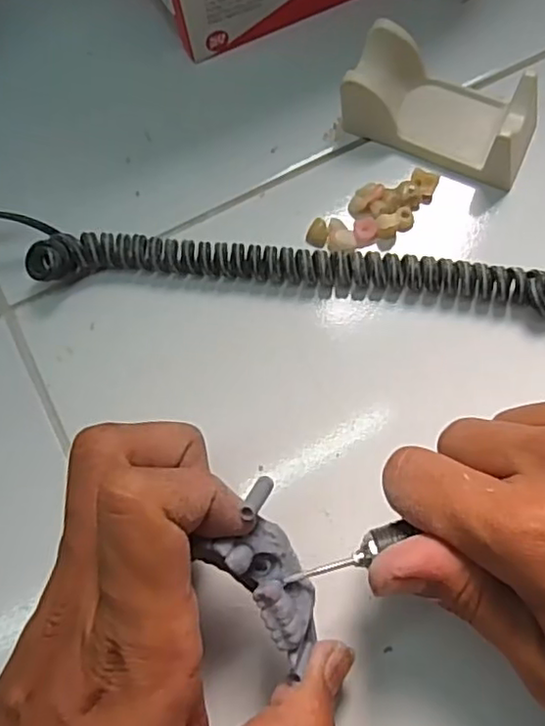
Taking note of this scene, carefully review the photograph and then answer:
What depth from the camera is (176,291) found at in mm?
292

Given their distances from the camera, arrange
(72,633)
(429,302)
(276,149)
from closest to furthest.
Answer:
1. (72,633)
2. (429,302)
3. (276,149)

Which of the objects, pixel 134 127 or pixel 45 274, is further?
pixel 134 127

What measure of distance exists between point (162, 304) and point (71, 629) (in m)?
0.14

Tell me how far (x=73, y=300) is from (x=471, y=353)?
0.18 meters

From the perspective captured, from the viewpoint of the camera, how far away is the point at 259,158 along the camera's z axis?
314 mm

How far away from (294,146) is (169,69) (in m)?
0.08

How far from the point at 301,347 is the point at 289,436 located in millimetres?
41

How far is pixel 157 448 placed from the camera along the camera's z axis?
0.21m

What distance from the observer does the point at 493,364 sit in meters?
0.26

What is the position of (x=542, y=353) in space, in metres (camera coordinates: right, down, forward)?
(0.118, -0.005, 0.264)

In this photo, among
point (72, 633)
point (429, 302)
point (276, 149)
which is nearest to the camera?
point (72, 633)

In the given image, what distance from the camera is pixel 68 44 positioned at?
342 millimetres

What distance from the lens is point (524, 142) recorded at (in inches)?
11.63

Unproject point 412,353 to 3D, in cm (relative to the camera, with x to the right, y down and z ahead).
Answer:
(6.3, -0.5, 27.4)

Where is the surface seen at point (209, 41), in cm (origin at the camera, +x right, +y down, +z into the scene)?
(-3.2, -16.9, 32.3)

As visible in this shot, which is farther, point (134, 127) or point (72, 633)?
point (134, 127)

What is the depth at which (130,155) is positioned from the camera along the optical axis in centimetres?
31.7

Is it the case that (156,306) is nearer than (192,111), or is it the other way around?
(156,306)

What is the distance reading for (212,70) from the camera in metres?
0.33

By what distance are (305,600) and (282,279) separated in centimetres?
13.8

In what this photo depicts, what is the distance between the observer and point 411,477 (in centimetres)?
20.7

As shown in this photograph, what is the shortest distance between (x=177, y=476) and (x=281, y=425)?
0.09 m
